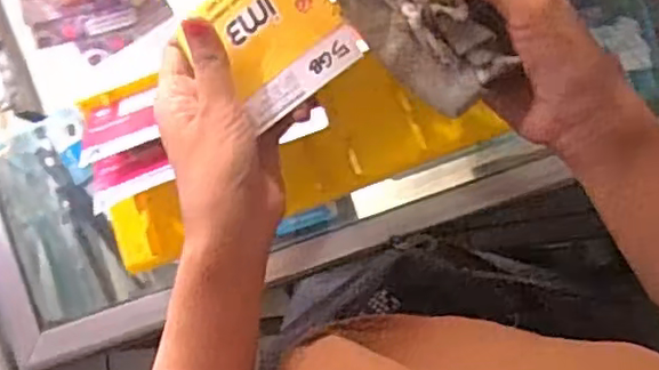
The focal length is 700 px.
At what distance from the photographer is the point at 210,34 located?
38.7cm

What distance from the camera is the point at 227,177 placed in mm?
377

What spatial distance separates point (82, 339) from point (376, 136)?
28.1 cm

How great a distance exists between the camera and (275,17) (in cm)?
38.7

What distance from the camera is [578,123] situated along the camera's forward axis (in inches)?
14.11

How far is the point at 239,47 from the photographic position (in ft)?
1.30

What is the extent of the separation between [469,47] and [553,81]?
46mm

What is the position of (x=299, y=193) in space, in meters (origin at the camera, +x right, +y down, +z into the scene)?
(-0.020, 0.007, 0.497)

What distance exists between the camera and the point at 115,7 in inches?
23.20

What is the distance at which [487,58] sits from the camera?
1.179ft

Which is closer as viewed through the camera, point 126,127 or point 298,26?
point 298,26

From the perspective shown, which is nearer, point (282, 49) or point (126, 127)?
point (282, 49)

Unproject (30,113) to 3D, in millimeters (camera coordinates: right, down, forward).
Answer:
(-234, -55, 570)

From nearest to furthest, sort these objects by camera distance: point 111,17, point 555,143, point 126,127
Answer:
1. point 555,143
2. point 126,127
3. point 111,17

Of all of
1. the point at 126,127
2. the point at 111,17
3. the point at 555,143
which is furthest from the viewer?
the point at 111,17

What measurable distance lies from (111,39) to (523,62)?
36.4cm

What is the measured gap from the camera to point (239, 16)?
398 mm

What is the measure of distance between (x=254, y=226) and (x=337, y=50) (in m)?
0.10

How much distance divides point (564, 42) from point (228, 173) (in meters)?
0.18

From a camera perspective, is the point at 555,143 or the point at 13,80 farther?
the point at 13,80

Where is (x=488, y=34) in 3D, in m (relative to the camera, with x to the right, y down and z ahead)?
(0.081, -0.076, 0.356)

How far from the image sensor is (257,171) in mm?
393

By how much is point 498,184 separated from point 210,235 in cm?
28.0
